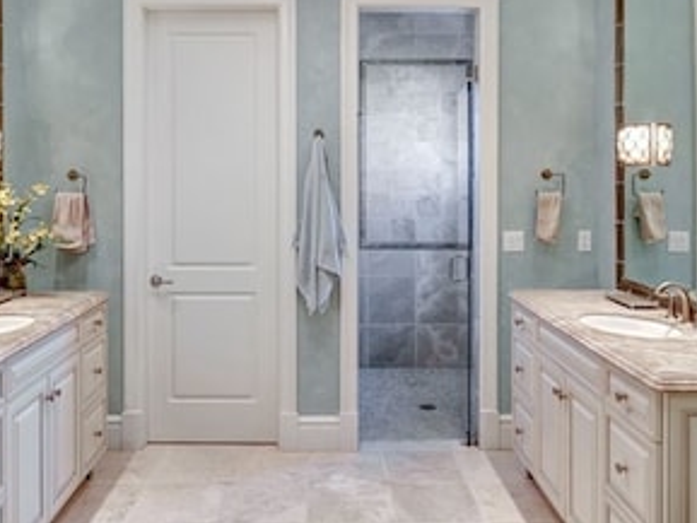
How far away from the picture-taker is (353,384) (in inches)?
161

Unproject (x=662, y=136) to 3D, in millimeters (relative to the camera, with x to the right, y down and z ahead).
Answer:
(1313, -535, 3248)

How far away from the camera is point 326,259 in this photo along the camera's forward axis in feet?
12.9

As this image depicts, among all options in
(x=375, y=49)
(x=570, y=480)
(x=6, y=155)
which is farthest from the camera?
(x=375, y=49)

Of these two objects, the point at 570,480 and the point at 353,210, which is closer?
the point at 570,480

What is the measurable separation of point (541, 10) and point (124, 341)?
109 inches

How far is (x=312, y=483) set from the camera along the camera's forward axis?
12.0 feet

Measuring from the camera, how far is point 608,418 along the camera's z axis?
257cm

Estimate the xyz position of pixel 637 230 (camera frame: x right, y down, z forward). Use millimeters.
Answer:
(1307, -153, 3540)

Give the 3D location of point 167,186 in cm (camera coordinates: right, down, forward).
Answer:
(-96, -40, 401)

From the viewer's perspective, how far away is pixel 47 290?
3902 mm

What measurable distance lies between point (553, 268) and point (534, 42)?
118 centimetres

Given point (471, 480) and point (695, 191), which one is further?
point (471, 480)

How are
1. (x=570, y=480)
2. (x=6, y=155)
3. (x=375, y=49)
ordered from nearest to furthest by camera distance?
1. (x=570, y=480)
2. (x=6, y=155)
3. (x=375, y=49)

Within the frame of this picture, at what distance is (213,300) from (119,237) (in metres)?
0.59

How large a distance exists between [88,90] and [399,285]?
2.86 metres

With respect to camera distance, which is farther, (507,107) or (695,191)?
(507,107)

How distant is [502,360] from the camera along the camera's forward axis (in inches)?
161

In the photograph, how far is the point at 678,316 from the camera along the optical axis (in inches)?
121

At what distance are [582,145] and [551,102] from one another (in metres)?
0.28

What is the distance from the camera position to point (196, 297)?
409cm

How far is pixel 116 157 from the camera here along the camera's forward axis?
391 centimetres

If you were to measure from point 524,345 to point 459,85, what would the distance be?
2683 millimetres
